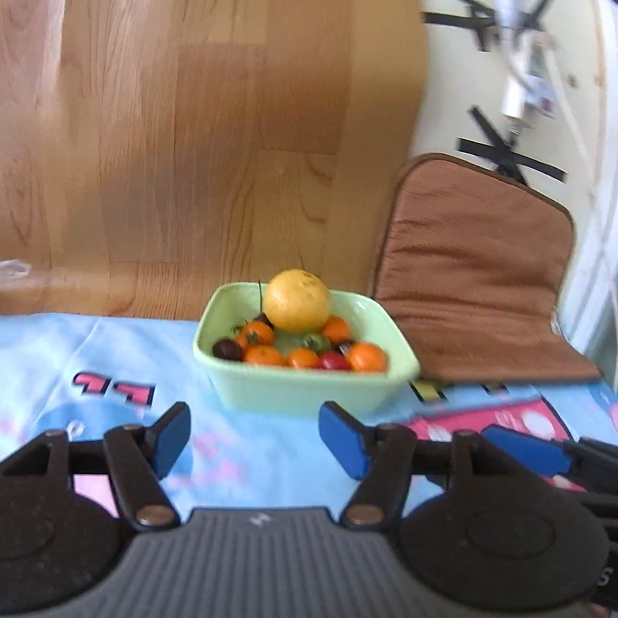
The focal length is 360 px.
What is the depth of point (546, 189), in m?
0.386
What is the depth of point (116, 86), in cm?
30.2
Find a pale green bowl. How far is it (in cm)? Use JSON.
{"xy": [244, 387], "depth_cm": 25.3}
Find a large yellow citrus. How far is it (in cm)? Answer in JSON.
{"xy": [297, 301], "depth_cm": 33.4}
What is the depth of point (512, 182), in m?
0.371
